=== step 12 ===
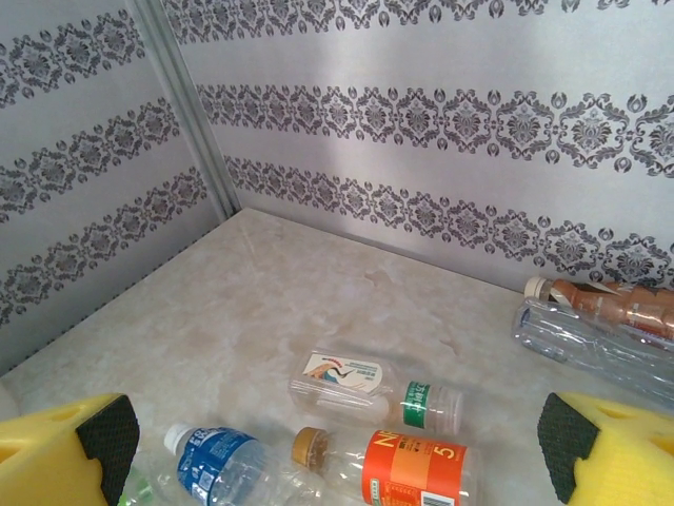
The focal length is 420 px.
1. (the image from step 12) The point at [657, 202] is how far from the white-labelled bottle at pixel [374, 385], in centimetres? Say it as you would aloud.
thirty-one centimetres
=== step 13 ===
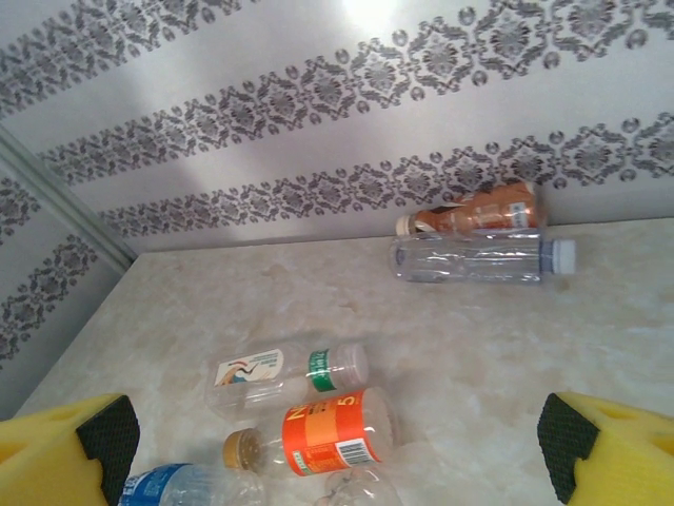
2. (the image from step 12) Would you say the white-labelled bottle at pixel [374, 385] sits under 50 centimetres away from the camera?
yes
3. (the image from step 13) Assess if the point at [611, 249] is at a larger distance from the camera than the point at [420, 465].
yes
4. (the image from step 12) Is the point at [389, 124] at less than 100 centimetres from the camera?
yes
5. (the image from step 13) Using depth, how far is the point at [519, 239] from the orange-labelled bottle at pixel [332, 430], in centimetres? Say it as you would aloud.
twenty-five centimetres
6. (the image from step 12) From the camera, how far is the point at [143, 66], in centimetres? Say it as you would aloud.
sixty-seven centimetres
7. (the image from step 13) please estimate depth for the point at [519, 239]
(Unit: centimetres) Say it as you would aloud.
forty centimetres
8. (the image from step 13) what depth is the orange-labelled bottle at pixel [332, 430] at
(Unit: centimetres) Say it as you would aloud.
thirty-three centimetres
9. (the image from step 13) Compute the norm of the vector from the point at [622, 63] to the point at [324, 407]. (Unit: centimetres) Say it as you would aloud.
thirty-seven centimetres
